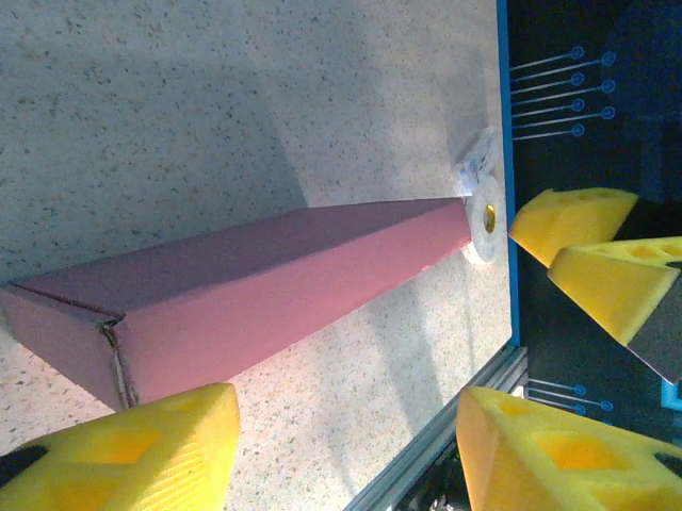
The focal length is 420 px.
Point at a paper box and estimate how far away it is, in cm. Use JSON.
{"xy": [266, 287], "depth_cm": 13.3}
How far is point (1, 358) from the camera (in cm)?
18.6
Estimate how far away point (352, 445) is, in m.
0.379
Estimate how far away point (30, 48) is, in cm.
19.0
